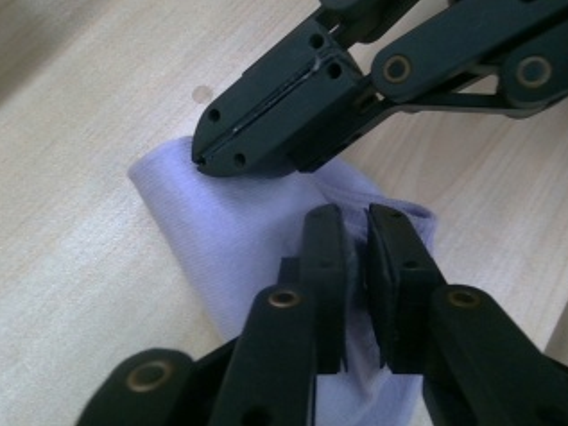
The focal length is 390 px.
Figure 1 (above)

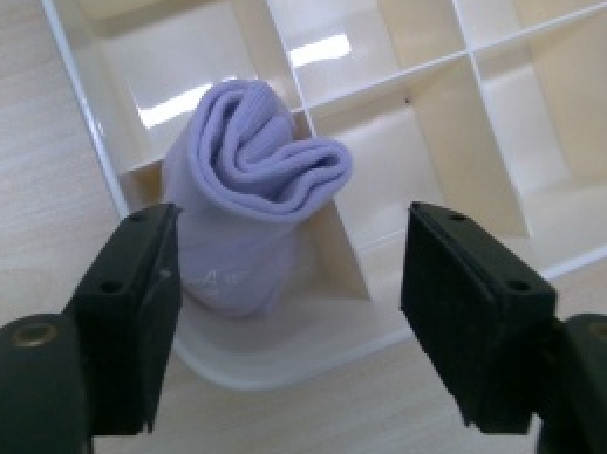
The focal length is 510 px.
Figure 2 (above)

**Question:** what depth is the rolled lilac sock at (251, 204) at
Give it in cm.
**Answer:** 11.9

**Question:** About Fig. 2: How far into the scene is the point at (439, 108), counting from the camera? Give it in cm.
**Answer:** 19.5

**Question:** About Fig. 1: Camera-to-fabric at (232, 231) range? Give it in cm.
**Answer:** 8.8

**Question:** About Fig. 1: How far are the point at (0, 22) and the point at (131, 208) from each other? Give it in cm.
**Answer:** 6.6

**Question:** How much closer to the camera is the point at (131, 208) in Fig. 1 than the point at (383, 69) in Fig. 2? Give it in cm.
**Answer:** 9.0

